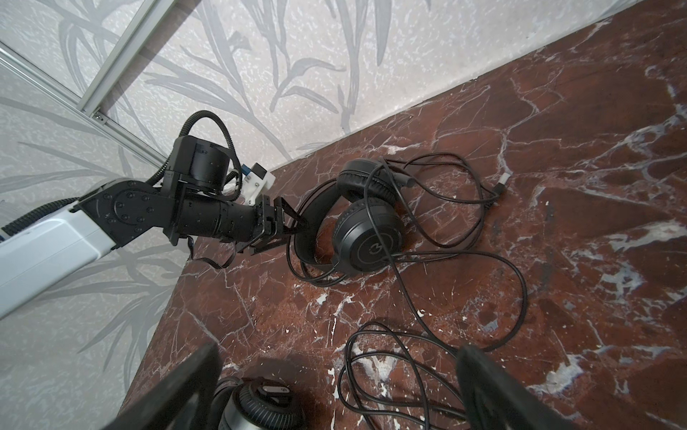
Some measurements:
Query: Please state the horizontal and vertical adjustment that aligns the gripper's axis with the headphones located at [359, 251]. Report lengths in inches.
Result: right: 1.3 / down: 3.4
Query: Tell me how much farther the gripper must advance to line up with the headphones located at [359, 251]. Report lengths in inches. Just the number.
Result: 7.6
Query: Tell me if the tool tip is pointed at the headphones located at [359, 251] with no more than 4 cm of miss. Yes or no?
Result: No
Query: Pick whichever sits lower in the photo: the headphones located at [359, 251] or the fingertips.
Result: The fingertips
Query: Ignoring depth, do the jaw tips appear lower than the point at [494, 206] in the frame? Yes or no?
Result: Yes
